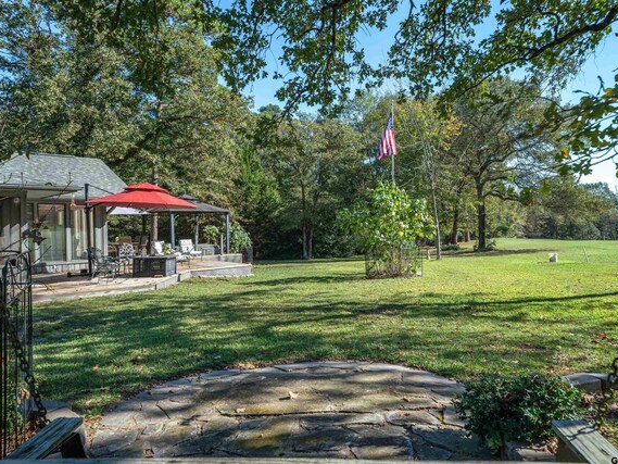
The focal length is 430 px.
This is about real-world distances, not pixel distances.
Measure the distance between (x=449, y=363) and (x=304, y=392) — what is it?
5.53 feet

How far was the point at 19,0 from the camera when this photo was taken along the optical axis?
1601 cm

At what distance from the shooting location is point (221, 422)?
3176 mm

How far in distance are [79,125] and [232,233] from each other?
9.38 metres

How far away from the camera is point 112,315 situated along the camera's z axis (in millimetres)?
7574

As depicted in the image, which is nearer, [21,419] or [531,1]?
[21,419]

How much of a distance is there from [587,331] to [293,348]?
12.9 ft

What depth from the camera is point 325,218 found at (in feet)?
88.3

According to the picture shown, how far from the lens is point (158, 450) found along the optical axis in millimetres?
2776

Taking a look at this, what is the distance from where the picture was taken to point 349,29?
6.52 m

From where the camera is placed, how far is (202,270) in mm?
14036

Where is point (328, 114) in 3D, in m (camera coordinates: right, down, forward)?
(0.29, -1.75, 6.43)

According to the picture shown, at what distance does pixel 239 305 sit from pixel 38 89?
1234 cm

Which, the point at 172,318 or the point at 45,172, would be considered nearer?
the point at 172,318

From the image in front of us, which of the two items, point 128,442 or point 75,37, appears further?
point 75,37

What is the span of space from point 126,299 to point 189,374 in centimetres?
581

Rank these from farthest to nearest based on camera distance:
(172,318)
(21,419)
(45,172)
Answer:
(45,172) → (172,318) → (21,419)

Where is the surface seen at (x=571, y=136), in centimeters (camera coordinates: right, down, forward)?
(135, -49, 224)

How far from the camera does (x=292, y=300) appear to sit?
353 inches

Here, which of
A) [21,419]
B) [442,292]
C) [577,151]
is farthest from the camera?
[442,292]

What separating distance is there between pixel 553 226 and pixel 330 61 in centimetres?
4955

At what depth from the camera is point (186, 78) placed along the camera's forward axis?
18.4 metres

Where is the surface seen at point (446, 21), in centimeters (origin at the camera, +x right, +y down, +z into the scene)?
(199, -305, 628)
